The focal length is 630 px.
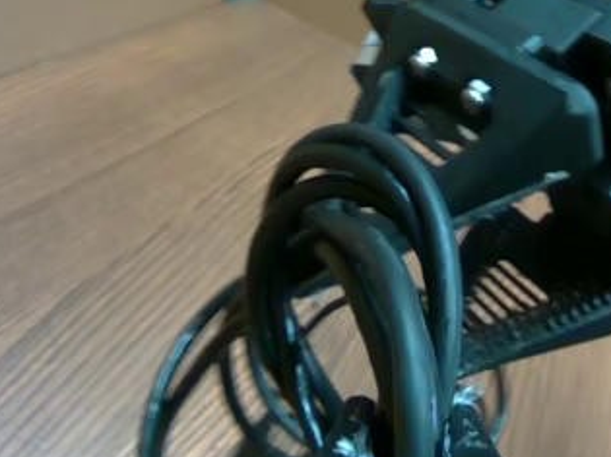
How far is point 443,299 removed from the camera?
0.324ft

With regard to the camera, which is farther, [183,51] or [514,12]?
[183,51]

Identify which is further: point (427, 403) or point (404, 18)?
point (404, 18)

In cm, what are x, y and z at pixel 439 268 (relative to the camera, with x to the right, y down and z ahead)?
(2.2, 0.7, 10.1)

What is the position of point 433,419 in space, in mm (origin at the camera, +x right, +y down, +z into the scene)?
(17, 26, 84)

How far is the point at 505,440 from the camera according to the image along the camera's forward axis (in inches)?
19.30

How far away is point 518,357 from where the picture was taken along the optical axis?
0.619ft

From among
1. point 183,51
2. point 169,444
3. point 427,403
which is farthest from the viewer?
point 183,51

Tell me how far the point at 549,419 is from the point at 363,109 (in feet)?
1.465

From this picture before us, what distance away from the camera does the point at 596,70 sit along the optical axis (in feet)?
0.447

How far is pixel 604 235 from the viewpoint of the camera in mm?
171

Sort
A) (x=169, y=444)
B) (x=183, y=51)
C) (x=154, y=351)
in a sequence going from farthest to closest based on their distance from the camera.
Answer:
(x=183, y=51) → (x=154, y=351) → (x=169, y=444)

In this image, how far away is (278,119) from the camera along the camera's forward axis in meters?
0.763

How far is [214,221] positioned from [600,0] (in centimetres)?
49.7

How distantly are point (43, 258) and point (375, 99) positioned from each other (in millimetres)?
440

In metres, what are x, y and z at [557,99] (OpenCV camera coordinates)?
(0.050, -0.026, 0.119)

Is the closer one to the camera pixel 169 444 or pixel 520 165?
pixel 520 165

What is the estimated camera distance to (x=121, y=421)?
0.448 m

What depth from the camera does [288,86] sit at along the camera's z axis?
82.8 centimetres

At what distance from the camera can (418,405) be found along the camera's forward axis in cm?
8.5

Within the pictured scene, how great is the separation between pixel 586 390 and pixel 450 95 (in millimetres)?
493

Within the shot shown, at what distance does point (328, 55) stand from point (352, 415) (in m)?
0.880

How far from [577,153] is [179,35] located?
31.21 inches
